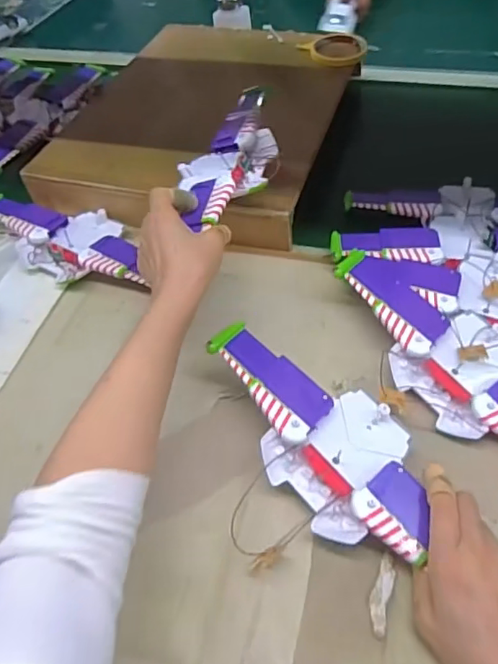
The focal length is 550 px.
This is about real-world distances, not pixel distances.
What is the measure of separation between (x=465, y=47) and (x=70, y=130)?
68.2 cm

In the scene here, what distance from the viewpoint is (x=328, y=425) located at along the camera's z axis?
466mm

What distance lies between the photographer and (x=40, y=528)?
337 mm

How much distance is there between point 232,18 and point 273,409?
73.9cm

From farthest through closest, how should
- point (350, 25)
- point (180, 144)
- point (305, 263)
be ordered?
point (350, 25) → point (180, 144) → point (305, 263)

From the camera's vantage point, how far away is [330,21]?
939 millimetres

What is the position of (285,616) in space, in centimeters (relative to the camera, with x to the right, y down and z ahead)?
(2.7, 20.2, 42.0)

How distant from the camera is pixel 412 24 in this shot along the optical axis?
0.949 m

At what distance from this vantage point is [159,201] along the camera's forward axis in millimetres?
502

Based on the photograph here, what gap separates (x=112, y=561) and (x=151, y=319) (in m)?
0.168

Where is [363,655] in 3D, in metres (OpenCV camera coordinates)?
(0.080, 0.220, 0.403)

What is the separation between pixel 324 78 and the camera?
0.752 metres

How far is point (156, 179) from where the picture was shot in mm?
696

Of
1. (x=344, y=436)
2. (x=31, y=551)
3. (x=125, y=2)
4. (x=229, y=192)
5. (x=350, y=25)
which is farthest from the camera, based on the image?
(x=125, y=2)

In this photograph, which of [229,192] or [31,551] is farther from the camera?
[229,192]

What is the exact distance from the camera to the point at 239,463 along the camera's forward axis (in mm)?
499

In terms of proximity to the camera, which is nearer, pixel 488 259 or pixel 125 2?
pixel 488 259

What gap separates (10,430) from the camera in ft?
1.820

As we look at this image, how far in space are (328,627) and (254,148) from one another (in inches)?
17.53

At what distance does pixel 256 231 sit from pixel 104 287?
0.614 ft

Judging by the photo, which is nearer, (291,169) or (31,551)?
(31,551)

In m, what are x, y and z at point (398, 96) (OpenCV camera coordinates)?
(0.258, -0.407, 0.886)

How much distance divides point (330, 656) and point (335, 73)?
2.304 ft
